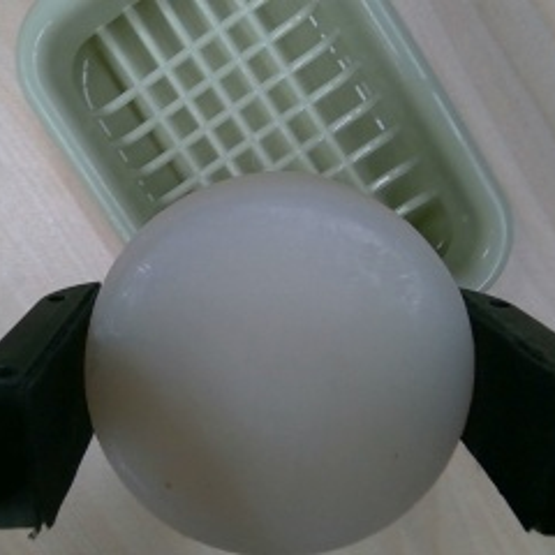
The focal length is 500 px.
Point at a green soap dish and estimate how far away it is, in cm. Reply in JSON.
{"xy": [190, 93], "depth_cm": 13.8}
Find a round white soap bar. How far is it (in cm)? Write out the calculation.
Pixel: (278, 343)
Edges: (89, 363), (472, 363)
Size in the image = 472 - 89 = 383 px
Real size ≈ 6.0 cm
Depth = focal length * real size / size in the image = 500 * 6.0 / 383 = 7.8 cm
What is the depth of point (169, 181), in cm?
14.5
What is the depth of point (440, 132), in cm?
12.3
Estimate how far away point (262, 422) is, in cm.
7.6
